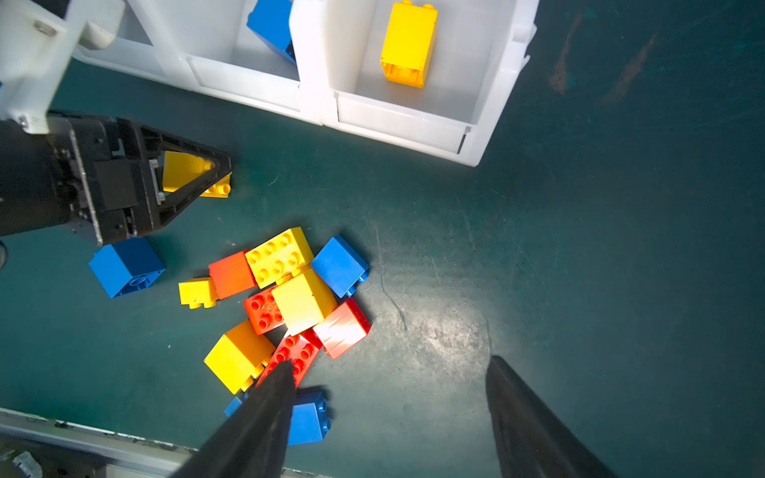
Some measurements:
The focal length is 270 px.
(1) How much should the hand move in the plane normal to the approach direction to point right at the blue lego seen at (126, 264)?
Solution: Left 231 millimetres / down 45 millimetres.
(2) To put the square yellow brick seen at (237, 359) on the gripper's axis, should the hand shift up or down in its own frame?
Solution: Down.
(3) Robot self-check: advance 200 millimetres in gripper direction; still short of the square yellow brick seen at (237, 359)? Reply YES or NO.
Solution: NO.
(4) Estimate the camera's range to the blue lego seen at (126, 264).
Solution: 240 millimetres.
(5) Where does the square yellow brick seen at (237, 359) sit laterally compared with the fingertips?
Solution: Left 123 millimetres.
